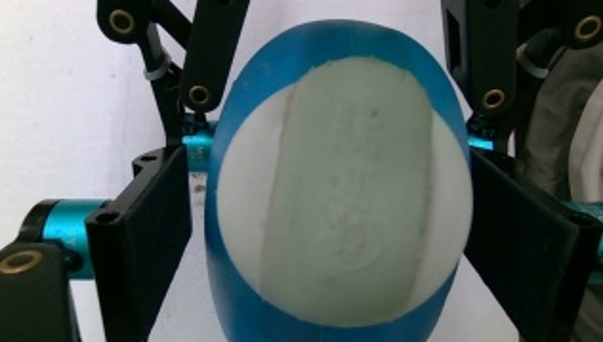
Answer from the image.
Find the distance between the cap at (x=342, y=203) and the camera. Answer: Approximately 2.3 inches.
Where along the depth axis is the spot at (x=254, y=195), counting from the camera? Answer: Approximately 2.4 inches.
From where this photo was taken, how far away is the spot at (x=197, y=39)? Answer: Approximately 4.0 inches.
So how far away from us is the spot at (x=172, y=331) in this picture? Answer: Approximately 12.1 inches.
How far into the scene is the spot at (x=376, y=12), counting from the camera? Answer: Approximately 13.0 inches.
